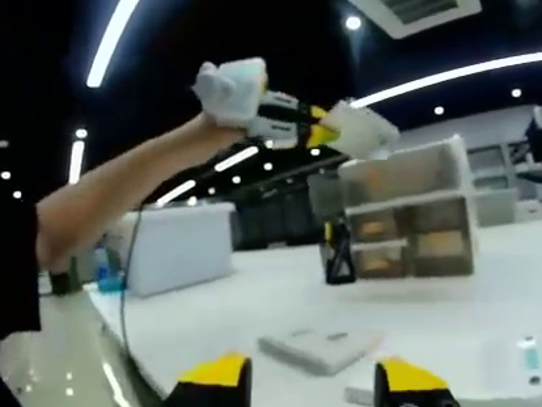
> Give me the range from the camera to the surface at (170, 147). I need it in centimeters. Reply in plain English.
About 33.0 cm from the camera.
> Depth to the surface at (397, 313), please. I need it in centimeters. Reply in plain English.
Maybe 30.2 cm.
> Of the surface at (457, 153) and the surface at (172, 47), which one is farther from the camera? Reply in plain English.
The surface at (172, 47), it's more distant.
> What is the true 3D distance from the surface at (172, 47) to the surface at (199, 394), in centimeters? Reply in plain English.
319.6 cm or so.
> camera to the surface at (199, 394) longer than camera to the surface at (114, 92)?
no
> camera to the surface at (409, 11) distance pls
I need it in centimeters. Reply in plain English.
It's 168.1 cm away.
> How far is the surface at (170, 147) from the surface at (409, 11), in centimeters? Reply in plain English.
Roughly 237.8 cm.
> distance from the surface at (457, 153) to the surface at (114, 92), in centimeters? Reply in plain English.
Somewhere around 376.9 cm.
